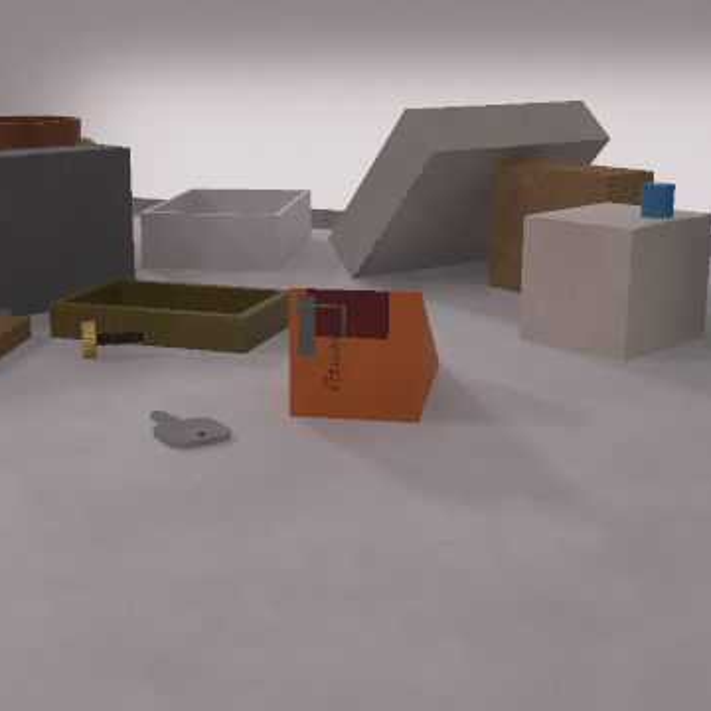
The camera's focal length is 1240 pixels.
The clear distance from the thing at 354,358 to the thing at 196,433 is 3.5 centimetres.
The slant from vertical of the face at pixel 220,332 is 0 deg.
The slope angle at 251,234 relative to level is 90 deg.
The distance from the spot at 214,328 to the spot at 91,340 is 6.4 centimetres.
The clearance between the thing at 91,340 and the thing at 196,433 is 10.3 centimetres.
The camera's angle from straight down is 76 deg.
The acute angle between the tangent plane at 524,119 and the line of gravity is 48 deg.
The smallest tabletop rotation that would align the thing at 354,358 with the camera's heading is 9 deg.
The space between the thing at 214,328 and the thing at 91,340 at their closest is 1.5 centimetres.
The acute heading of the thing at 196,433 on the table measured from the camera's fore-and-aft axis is 35 deg.
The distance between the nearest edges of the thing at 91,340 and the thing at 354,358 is 9.4 centimetres.
